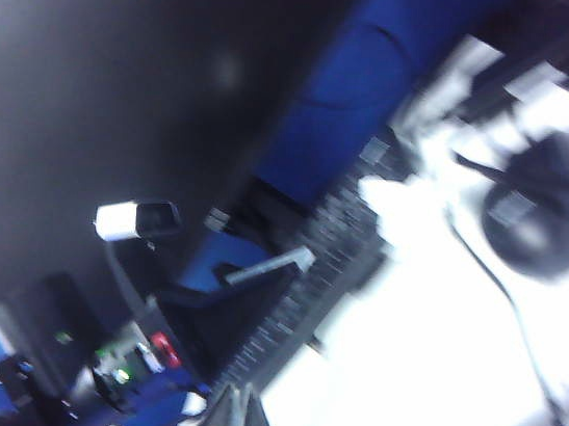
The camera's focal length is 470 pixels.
**Question:** So how far away from us is the surface at 566,206 in this picture (millimetres)?
**Answer:** It's roughly 232 millimeters from the lens.

**Question:** Could you estimate how far the surface at 522,88 is from the camera (millimetres)?
**Answer:** Estimated at 342 millimeters.

**Question:** At what distance from the camera does the surface at 268,394 appear (millimetres)?
**Answer:** That's 521 millimeters.

**Question:** which is nearer, the surface at 246,258 or the surface at 451,415
**Answer:** The nearer one is the surface at 451,415.

